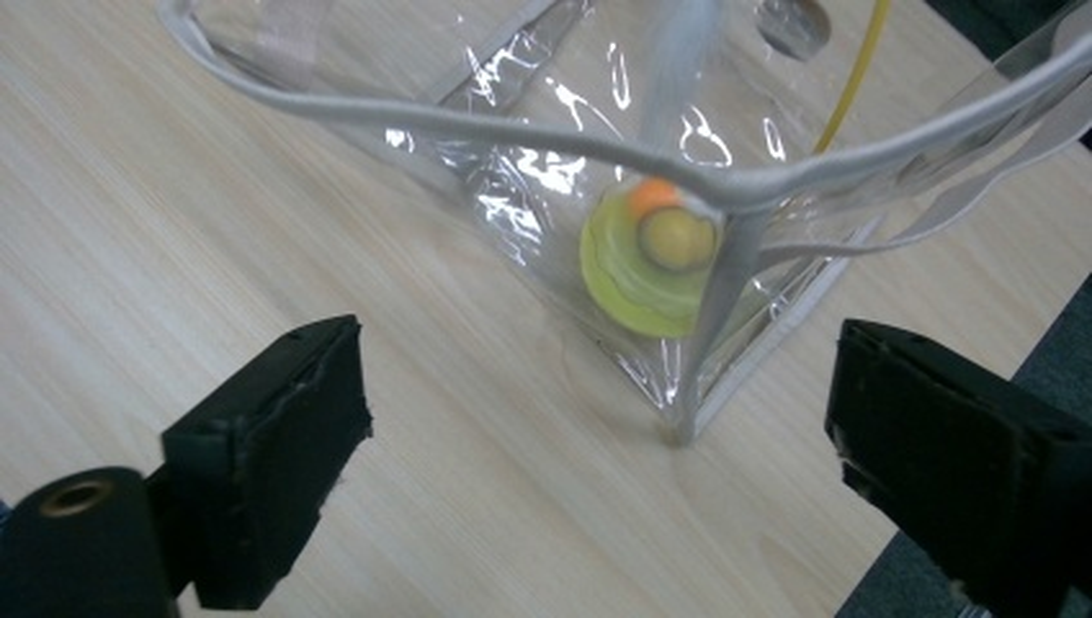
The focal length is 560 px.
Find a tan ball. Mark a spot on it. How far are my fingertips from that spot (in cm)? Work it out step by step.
Where the fingertips would meet: at (589, 341), depth ≈ 11.2 cm
Tan ball: at (676, 238), depth ≈ 32.7 cm
Forward = object depth − fingertip depth = 32.7 − 11.2 = 21.5 cm
Right of the fingertips ≈ 6.8 cm
Down from the fingertips ≈ -4.8 cm
Distance = √(forward² + right² + down²) = √(21.5² + 6.8² + (-4.8)²) = 23.1 cm
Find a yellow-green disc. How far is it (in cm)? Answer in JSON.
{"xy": [642, 274], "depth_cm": 32.5}
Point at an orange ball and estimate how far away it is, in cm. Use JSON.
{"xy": [652, 196], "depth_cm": 33.1}
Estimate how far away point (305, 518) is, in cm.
7.5
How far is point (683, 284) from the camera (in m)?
0.33
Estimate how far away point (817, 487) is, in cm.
31.6
